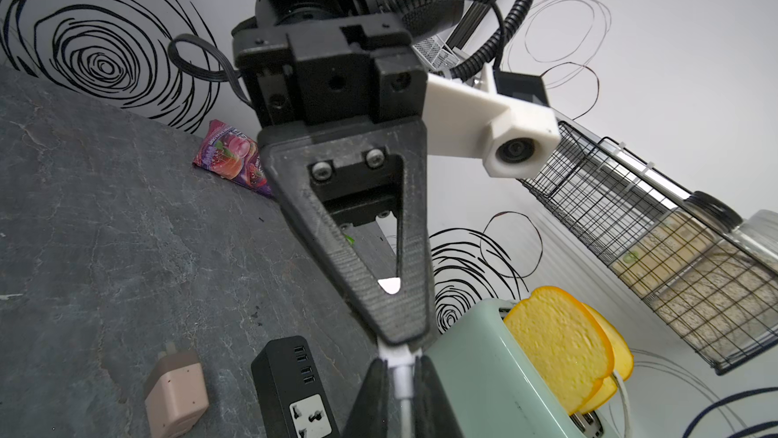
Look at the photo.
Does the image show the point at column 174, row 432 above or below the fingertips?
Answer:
Below
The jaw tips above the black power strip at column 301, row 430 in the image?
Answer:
Yes
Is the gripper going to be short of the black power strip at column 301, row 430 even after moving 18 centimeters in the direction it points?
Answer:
No
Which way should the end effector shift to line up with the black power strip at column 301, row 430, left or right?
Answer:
Left
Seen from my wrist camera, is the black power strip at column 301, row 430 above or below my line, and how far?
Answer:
19.7 centimeters down
